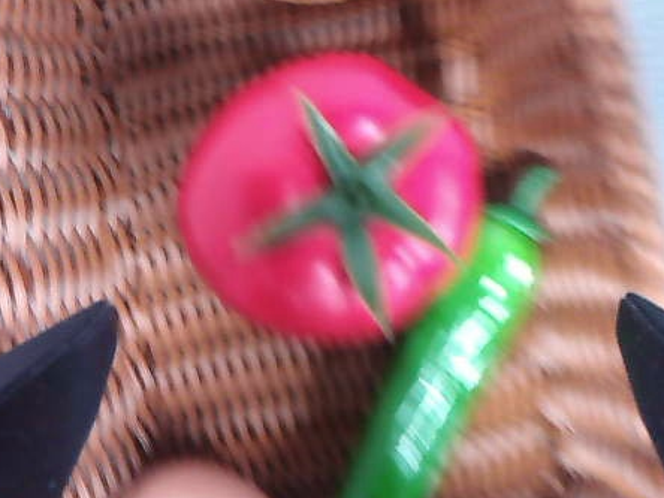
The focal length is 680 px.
Moving straight along its axis, the tool tip reaches the level of the basket weave near column 65, row 47 after 116 millimeters.
To bring the jaws onto the basket weave near column 65, row 47 vertically in the wrist view, the gripper should travel 25 millimeters up.
In the tool frame, the up-or-down offset from the tool line to the tomato near column 257, row 174 is 7 millimeters up.
To reach the basket weave near column 65, row 47, the hand has to go left.
To be in line with the tomato near column 257, row 174, the fingertips should slide 29 millimeters to the left.
The gripper's remaining advance to be level with the tomato near column 257, row 174 is 52 millimeters.
